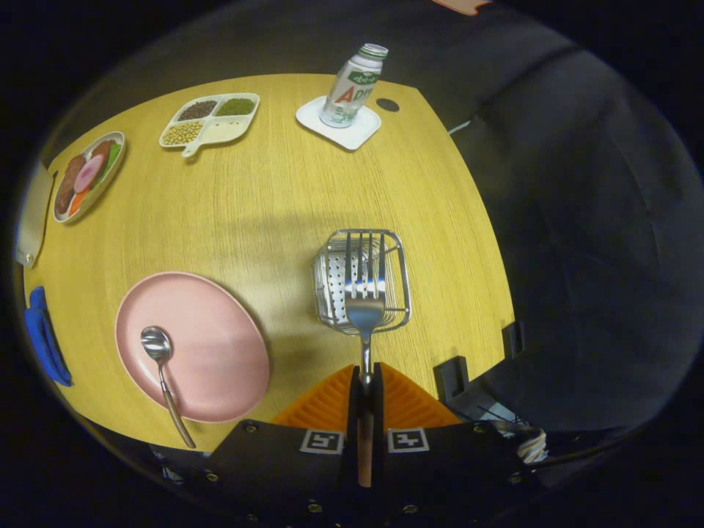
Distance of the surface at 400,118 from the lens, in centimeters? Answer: Looks like 43.7 cm.
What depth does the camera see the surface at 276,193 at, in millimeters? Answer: 311 mm from the camera.
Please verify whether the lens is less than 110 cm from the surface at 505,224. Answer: Yes
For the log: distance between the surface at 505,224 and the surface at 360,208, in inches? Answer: About 22.4 in, straight-line.
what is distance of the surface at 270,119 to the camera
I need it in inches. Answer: Maybe 13.2 in.
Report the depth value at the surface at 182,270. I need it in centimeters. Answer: It's roughly 24.8 cm from the lens.
